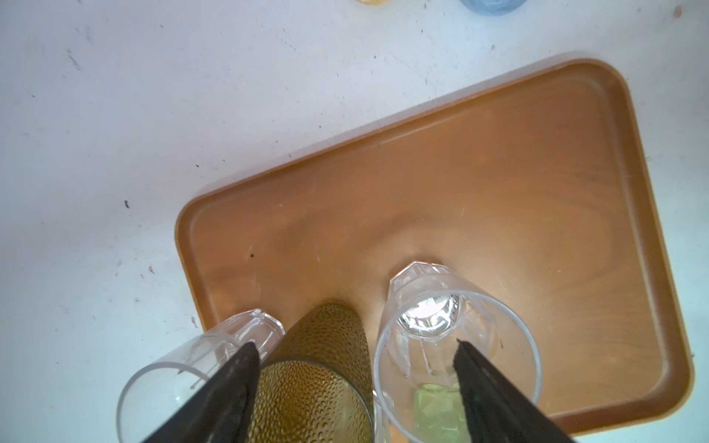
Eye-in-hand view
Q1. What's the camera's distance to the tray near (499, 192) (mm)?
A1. 203mm, roughly.

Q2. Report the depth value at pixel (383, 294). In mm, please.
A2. That's 219mm.

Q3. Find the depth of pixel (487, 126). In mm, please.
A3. Looks like 199mm.

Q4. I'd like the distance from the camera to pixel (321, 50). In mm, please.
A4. Its depth is about 211mm.

